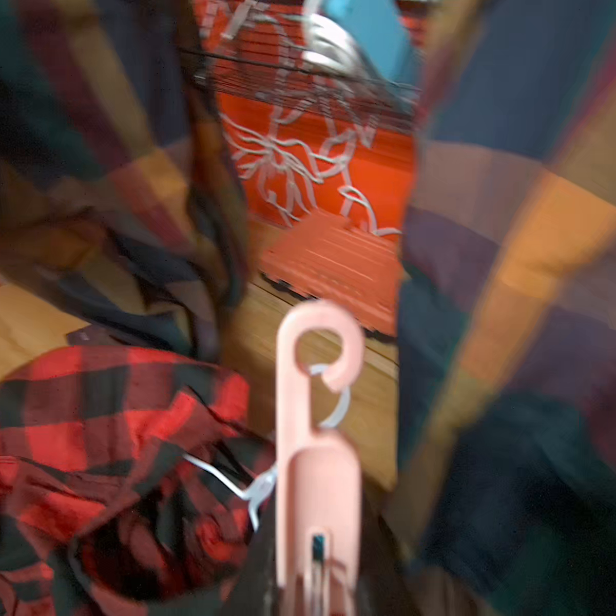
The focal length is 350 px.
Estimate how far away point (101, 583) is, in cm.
20.4
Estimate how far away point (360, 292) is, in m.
0.522
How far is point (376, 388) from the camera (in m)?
0.474
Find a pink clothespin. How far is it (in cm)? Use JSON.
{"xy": [309, 529], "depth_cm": 6.9}
